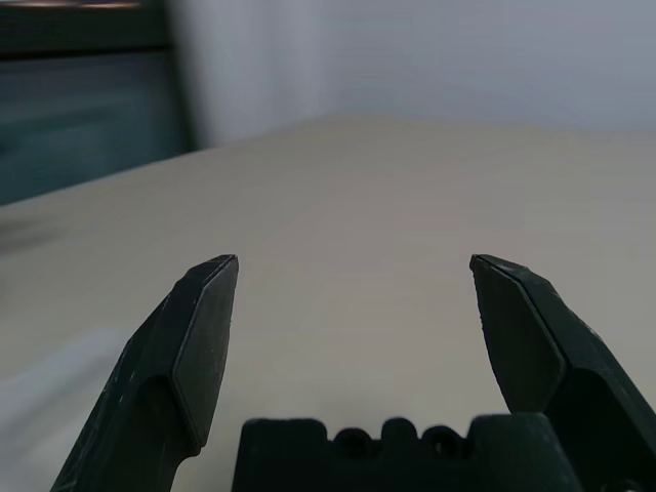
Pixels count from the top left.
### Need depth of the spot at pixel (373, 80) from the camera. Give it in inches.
The picture puts the spot at pixel (373, 80) at a depth of 49.3 inches.

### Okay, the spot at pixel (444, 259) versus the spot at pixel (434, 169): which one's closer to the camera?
Weighing the spot at pixel (444, 259) against the spot at pixel (434, 169) for camera distance, the nearer is the spot at pixel (444, 259).

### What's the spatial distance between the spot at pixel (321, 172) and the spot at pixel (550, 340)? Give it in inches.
The straight-line distance between the spot at pixel (321, 172) and the spot at pixel (550, 340) is 26.8 inches.

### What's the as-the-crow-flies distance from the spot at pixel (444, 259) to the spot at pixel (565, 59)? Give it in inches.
Measured point to point, the spot at pixel (444, 259) and the spot at pixel (565, 59) are 32.4 inches apart.

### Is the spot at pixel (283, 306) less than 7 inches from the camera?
nope

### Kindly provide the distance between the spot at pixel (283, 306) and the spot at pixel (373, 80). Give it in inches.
The 3D distance between the spot at pixel (283, 306) and the spot at pixel (373, 80) comes to 42.5 inches.

